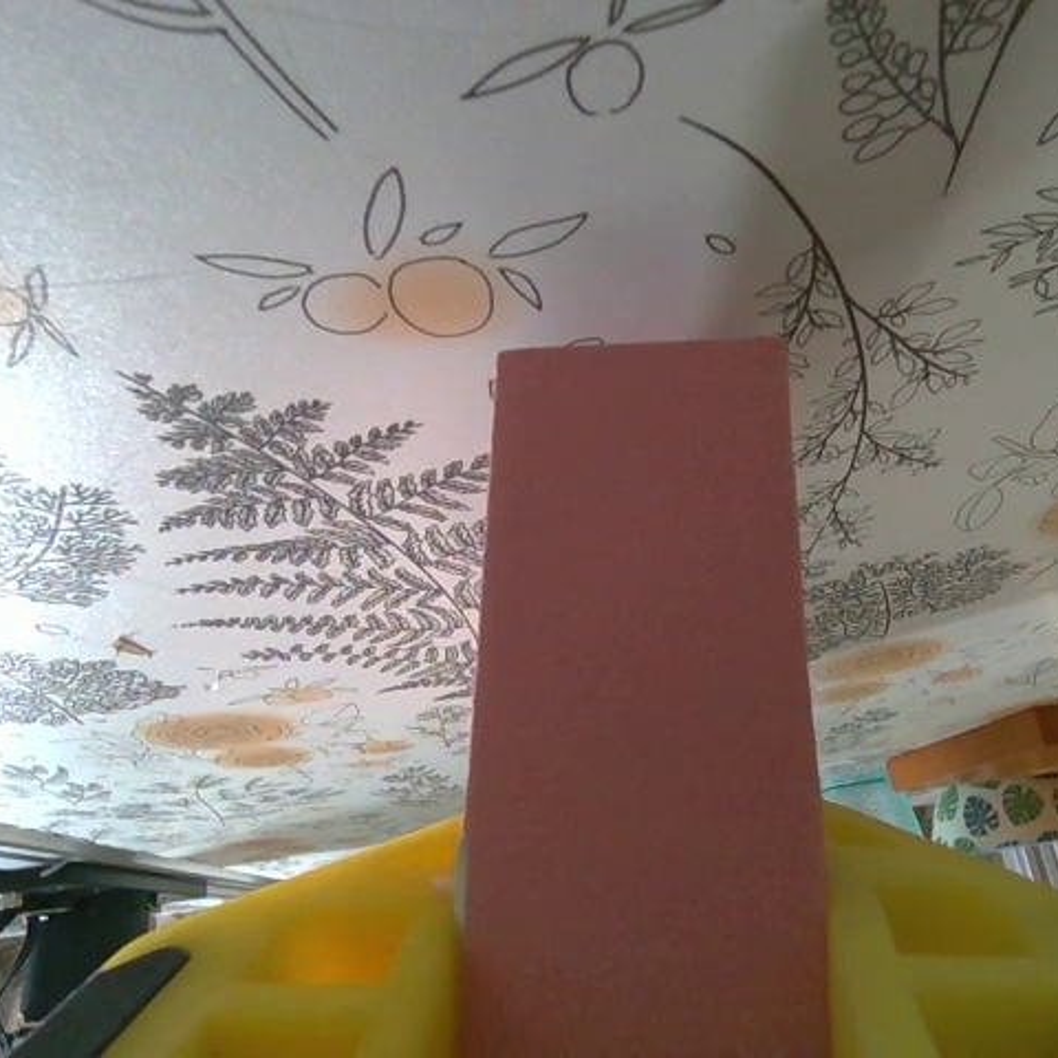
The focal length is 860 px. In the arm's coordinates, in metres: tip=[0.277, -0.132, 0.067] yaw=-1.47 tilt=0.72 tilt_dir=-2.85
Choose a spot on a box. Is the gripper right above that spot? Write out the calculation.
Box: pixel (646, 662)
Where the gripper would land: (562, 416)
Gap right in the picture ≈ 0.003 m
Gap up in the picture ≈ 0.030 m (measured parallel to the ground, though from here the point appears below the landing spot)
Picture right, in the arm's axes = (cos(yaw), sin(yaw)) = (cos(-1.47), sin(-1.47)) = (0.101, -0.995)
Picture up, in the arm's axes = (-sin(yaw), cos(yaw)) = (0.995, 0.101)
Move = gap right · picture right + gap up · picture up = 0.003 · (0.101, -0.995) + 0.030 · (0.995, 0.101) = (0.030, 0.000) m
New position = tip + move = (0.277, -0.132) + (0.030, 0.000) = (0.307, -0.132) m
Length of the move = √(0.030² + 0.000²) = 0.030 m
Lined up (within 0.02 m)? 0.030 ≥ 0.02, so no
